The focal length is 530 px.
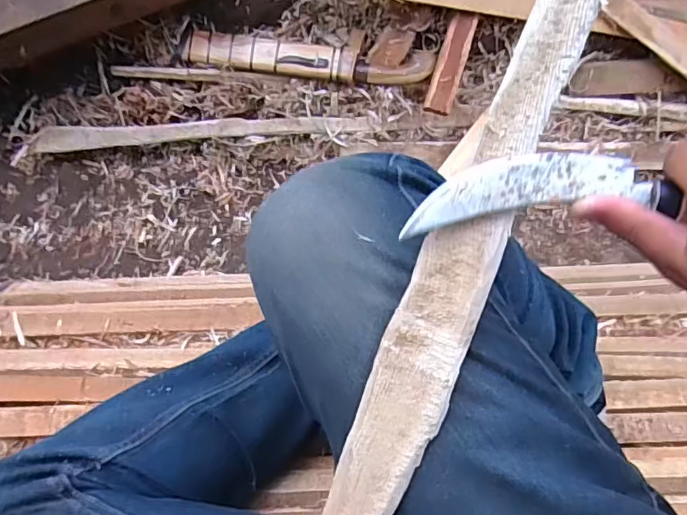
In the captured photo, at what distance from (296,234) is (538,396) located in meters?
0.162

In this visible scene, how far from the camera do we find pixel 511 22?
0.900 meters

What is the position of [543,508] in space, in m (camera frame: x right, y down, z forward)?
(0.103, 0.130, 0.276)

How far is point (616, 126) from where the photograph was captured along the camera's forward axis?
0.985 meters

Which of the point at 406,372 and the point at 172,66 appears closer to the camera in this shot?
the point at 406,372

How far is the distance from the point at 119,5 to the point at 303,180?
0.734m

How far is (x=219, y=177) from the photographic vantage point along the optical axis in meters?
0.994

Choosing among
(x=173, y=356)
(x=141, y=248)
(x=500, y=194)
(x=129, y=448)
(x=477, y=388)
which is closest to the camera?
(x=500, y=194)

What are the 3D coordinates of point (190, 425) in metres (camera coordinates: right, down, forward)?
(-0.128, 0.141, 0.445)

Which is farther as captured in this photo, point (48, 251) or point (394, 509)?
point (48, 251)

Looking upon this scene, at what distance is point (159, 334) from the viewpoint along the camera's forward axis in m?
0.703

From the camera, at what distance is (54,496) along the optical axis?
1.234 ft

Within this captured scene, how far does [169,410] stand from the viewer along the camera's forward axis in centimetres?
45.2

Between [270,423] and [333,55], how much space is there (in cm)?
67.0

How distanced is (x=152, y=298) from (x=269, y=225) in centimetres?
52.7

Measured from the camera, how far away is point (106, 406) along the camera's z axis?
0.471 metres

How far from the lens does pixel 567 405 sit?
308 millimetres

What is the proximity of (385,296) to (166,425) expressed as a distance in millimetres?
254

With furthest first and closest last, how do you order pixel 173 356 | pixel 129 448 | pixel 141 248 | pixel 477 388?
pixel 141 248, pixel 173 356, pixel 129 448, pixel 477 388

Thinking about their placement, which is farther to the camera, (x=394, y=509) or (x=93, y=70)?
(x=93, y=70)

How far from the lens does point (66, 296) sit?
791 millimetres

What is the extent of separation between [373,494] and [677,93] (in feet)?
3.218

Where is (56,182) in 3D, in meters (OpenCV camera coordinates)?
(-0.533, -0.139, 0.991)
